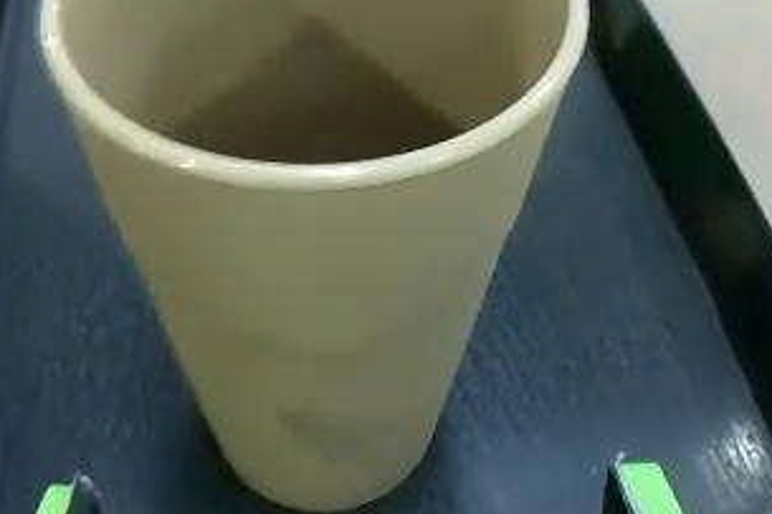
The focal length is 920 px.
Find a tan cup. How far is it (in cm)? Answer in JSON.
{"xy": [317, 39], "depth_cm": 19.9}
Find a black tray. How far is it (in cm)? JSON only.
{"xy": [649, 330], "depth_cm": 30.0}
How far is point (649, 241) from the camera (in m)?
0.32
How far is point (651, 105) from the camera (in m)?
0.35
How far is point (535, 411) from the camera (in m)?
0.28
